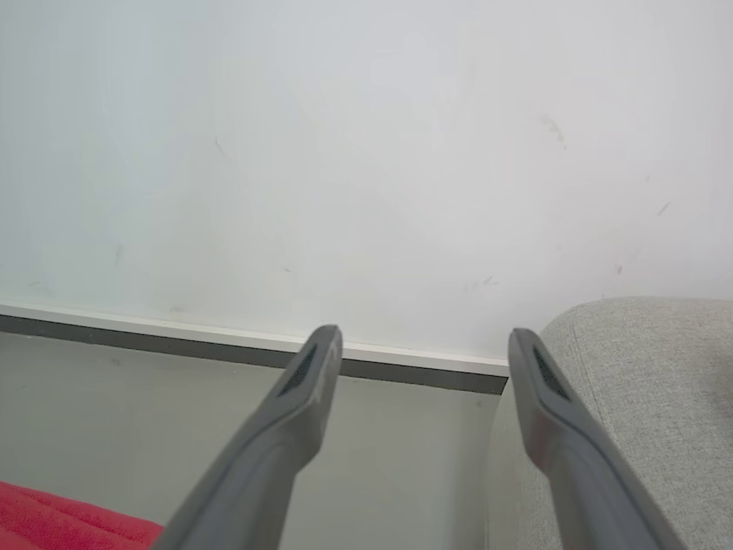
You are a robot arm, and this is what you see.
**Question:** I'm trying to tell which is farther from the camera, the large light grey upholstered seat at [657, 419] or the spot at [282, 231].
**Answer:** the spot at [282, 231]

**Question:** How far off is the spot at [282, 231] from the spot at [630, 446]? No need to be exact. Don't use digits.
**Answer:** fifty-four centimetres

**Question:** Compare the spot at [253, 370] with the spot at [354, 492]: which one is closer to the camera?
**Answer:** the spot at [354, 492]

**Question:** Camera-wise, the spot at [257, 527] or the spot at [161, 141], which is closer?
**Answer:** the spot at [257, 527]

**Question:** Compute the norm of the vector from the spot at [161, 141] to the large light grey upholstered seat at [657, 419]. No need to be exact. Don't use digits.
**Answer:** sixty-six centimetres

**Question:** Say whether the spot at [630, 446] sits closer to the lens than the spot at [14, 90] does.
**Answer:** yes

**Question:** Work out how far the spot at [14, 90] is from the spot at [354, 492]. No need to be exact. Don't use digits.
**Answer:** seventy-two centimetres

